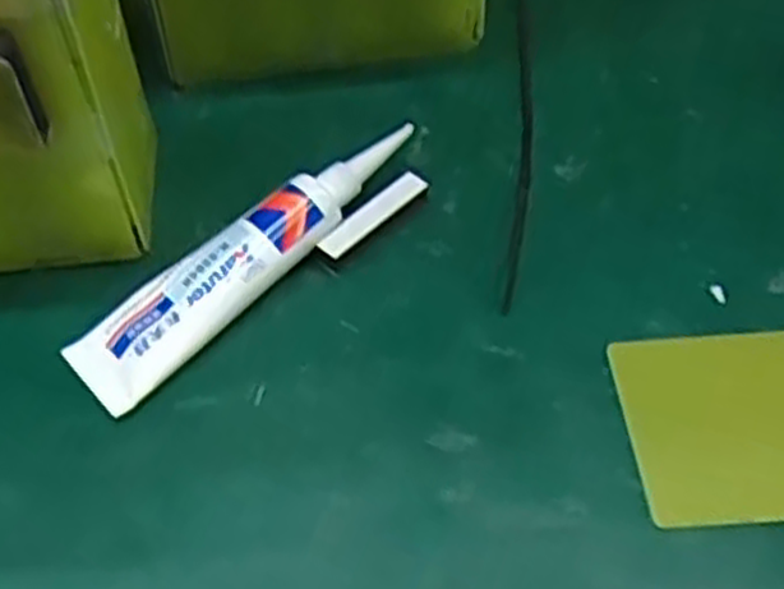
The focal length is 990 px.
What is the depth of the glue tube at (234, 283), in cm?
36.0
